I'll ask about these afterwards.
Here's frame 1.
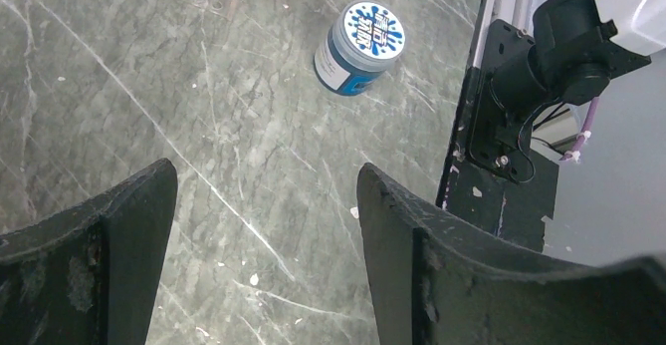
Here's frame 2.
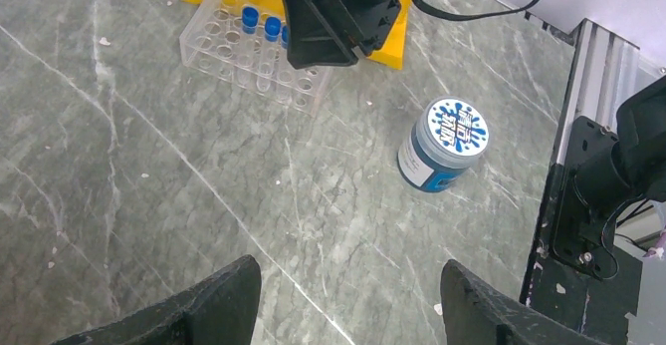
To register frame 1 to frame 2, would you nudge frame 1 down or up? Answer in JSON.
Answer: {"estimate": "down"}
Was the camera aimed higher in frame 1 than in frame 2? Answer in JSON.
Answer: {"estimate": "no"}
